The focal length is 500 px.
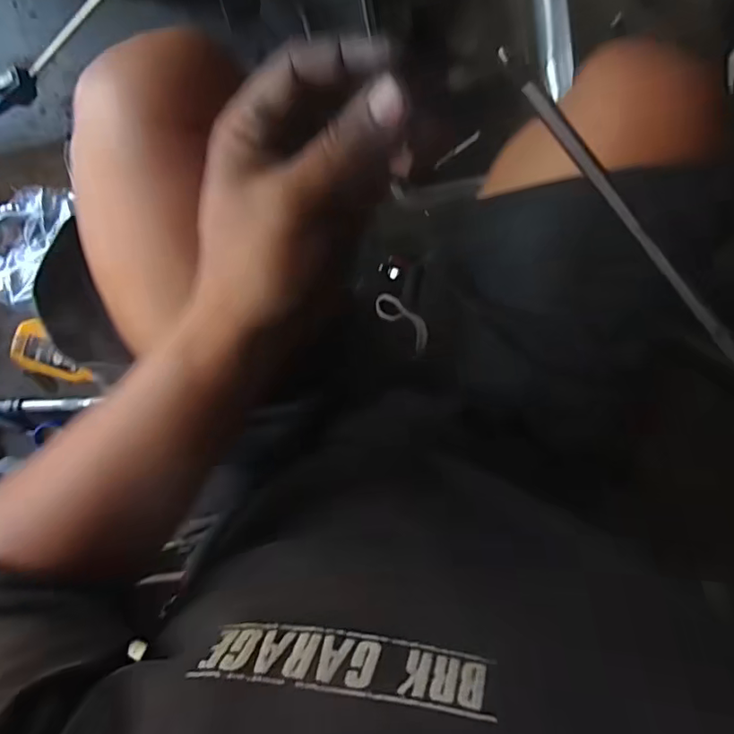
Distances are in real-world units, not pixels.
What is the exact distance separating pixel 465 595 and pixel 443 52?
63.9 cm

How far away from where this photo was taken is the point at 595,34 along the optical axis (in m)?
0.646

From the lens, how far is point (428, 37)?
24.43 inches

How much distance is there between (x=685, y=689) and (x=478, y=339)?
21.5 centimetres

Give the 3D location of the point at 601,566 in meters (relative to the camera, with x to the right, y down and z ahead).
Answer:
(0.110, 0.092, 0.271)

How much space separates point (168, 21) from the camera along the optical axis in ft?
1.813

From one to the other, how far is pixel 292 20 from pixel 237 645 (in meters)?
0.655

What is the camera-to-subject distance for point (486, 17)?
62.0 centimetres

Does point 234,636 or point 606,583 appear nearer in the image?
point 234,636

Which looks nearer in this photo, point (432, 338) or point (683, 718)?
point (683, 718)

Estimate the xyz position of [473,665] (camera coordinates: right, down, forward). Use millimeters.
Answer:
(33, 97, 188)

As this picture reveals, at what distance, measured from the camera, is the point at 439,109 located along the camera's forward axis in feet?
2.142

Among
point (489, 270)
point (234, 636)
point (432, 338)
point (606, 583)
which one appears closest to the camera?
point (234, 636)

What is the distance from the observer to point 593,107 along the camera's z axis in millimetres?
325

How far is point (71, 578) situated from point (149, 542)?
0.036 m

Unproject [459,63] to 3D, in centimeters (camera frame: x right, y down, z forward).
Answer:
(12.0, -40.9, 64.0)

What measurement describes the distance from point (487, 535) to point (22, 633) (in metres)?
0.218

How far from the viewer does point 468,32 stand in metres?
0.626

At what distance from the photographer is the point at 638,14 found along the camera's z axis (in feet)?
2.103

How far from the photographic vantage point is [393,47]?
0.614 metres

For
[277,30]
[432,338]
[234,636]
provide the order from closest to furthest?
[234,636], [432,338], [277,30]

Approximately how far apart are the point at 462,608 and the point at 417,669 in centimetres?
9.7

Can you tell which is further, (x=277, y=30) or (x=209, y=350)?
(x=277, y=30)
